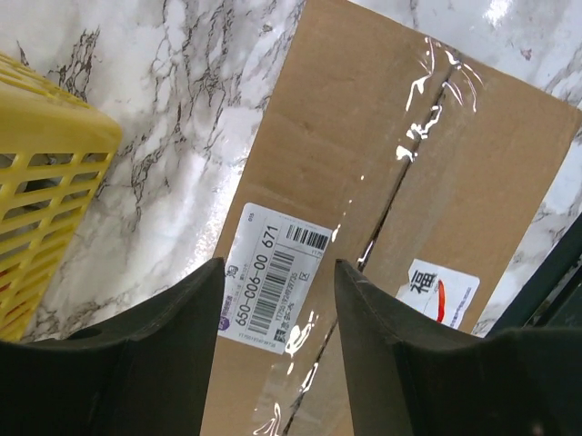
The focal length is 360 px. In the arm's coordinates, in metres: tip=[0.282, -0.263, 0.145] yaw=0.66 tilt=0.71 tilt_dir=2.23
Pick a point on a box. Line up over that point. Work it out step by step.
Box: at (373, 97)
Where the gripper would land: (281, 248)
Gap right in the image: about 0.044 m
Gap up in the image: about 0.073 m
Image right, in the arm's axes = (cos(yaw), sin(yaw)) = (cos(0.66), sin(0.66)) = (0.790, 0.613)
Image up, in the arm's axes = (-sin(yaw), cos(yaw)) = (-0.613, 0.790)
Move = gap right * image right + gap up * image up = 0.044 * (0.790, 0.613) + 0.073 * (-0.613, 0.790) = (-0.010, 0.085) m
Target = tip + move = (0.282, -0.263) + (-0.010, 0.085) = (0.272, -0.178) m
Distance to move = sqrt((-0.010)^2 + 0.085^2) = 0.086 m
Lined up before moving (within 0.02 m)? 0.086 >= 0.02, so no
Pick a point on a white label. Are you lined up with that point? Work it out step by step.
White label: at (277, 250)
Where the gripper would land: (281, 248)
Gap right in the image: about -0.002 m
Gap up in the image: about -0.001 m
Image right, in the arm's axes = (cos(yaw), sin(yaw)) = (cos(0.66), sin(0.66)) = (0.790, 0.613)
Image up, in the arm's axes = (-sin(yaw), cos(yaw)) = (-0.613, 0.790)
Move = gap right * image right + gap up * image up = -0.002 * (0.790, 0.613) + (-0.001) * (-0.613, 0.790) = (-0.001, -0.002) m
Target = tip + move = (0.282, -0.263) + (-0.001, -0.002) = (0.281, -0.265) m
Distance to move = sqrt((-0.001)^2 + (-0.002)^2) = 0.002 m
Lined up (within 0.02 m)? 0.002 < 0.02, so yes
